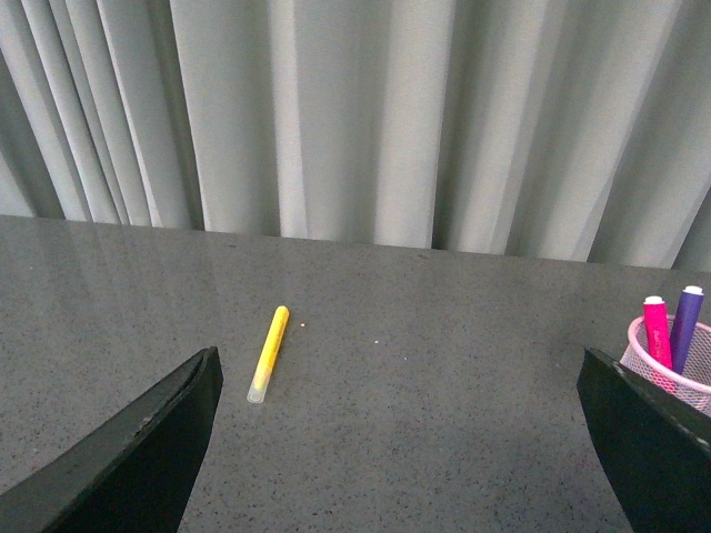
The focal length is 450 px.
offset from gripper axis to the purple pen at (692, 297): right by 0.275 m, then down by 0.133 m
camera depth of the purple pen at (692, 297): 0.369 m
